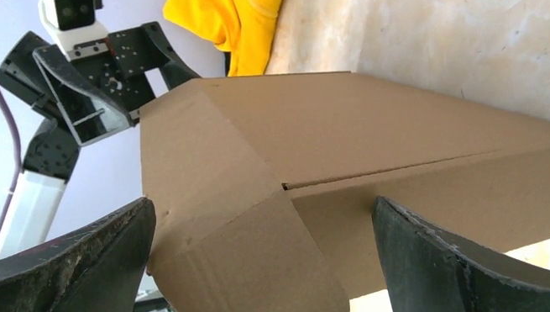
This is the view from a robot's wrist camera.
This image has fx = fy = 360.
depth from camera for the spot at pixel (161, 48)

0.404 meters

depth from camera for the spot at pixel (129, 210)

0.123 meters

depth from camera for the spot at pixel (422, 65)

0.322 meters

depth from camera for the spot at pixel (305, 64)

0.559 meters

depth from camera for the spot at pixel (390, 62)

0.364 meters

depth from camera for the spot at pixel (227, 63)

0.816 meters

